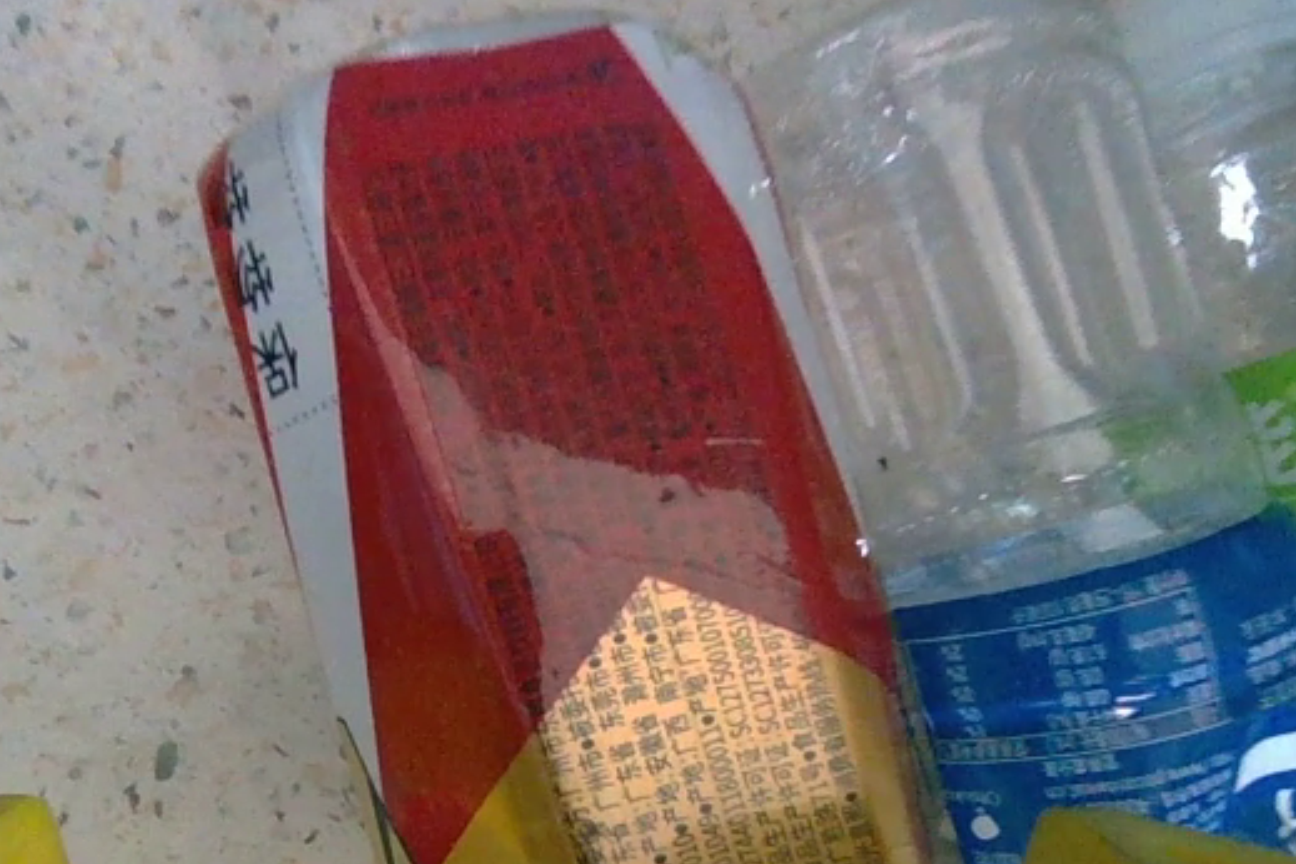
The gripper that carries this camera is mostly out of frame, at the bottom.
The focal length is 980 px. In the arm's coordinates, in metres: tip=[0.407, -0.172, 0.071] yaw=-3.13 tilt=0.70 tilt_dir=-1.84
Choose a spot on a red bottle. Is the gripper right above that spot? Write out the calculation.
Red bottle: at (553, 548)
Going straight down, the gripper lands at: (540, 852)
Error right in the picture ≈ -0.001 m
Error up in the picture ≈ 0.028 m
Picture right, in the arm's axes = (cos(yaw), sin(yaw)) = (cos(-3.13), sin(-3.13)) = (-1.000, -0.012)
Picture up, in the arm's axes = (-sin(yaw), cos(yaw)) = (0.012, -1.000)
Move = error right × picture right + error up × picture up = -0.001 × (-1.000, -0.012) + 0.028 × (0.012, -1.000) = (0.001, -0.028) m
Target = tip + move = (0.407, -0.172) + (0.001, -0.028) = (0.408, -0.200) m
Length of the move = √(0.001² + (-0.028)²) = 0.028 m
Lined up (within 0.02 m)? 0.028 ≥ 0.02, so no
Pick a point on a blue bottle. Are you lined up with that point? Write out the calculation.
Blue bottle: at (1052, 523)
Going straight down, the gripper lands at: (540, 852)
Error right in the picture ≈ 0.061 m
Error up in the picture ≈ 0.034 m
Picture right, in the arm's axes = (cos(yaw), sin(yaw)) = (cos(-3.13), sin(-3.13)) = (-1.000, -0.012)
Picture up, in the arm's axes = (-sin(yaw), cos(yaw)) = (0.012, -1.000)
Move = error right × picture right + error up × picture up = 0.061 × (-1.000, -0.012) + 0.034 × (0.012, -1.000) = (-0.061, -0.035) m
Target = tip + move = (0.407, -0.172) + (-0.061, -0.035) = (0.346, -0.207) m
Length of the move = √((-0.061)² + (-0.035)²) = 0.070 m
Lined up (within 0.02 m)? 0.070 ≥ 0.02, so no
